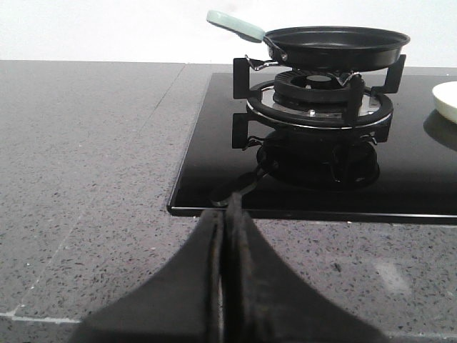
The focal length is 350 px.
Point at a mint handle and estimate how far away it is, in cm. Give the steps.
Pixel: (235, 24)
Opposite edges: (207, 15), (262, 37)
Size in pixels = sqrt((262 - 207)**2 + (37 - 15)**2) = 59 px
True size ~ 6.2 cm
Distance from the camera = focal length * true size / size in pixels = 350 * 6.2 / 59 = 36.8 cm
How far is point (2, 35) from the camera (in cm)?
69.0
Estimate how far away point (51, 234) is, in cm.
23.1
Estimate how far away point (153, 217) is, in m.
0.247
